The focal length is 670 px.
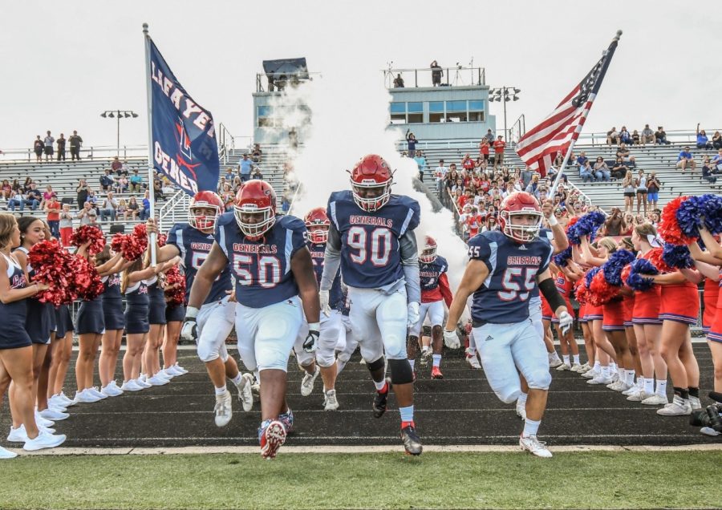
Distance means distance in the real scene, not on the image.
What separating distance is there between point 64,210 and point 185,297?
35.0ft

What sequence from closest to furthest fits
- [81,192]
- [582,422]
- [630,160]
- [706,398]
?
[582,422]
[706,398]
[81,192]
[630,160]

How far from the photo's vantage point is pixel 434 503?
4297 mm

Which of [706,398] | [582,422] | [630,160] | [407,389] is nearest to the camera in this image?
[407,389]

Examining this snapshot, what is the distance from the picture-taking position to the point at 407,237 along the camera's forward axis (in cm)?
607

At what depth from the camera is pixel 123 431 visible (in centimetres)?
671

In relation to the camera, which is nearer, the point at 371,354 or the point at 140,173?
the point at 371,354

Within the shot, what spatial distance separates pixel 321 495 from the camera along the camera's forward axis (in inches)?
176

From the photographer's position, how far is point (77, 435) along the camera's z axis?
6.62 m

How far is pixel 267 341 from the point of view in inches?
210

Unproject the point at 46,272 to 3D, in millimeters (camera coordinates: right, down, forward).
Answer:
(-2938, 161, 6250)

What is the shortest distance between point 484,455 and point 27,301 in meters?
4.42

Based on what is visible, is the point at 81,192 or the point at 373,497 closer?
the point at 373,497

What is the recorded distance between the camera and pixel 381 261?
5.97 m

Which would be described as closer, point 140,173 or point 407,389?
point 407,389

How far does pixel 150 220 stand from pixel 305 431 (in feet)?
10.6

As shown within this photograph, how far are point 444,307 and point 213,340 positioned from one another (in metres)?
5.65

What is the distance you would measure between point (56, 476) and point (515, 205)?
4.26 m

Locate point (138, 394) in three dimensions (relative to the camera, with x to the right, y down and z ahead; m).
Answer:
(-2.98, 1.86, 8.97)

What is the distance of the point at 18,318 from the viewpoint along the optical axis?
594 centimetres

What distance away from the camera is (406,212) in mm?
6016

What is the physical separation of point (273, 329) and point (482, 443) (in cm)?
219

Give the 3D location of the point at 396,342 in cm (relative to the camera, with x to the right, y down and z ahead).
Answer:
(30, 74, 570)
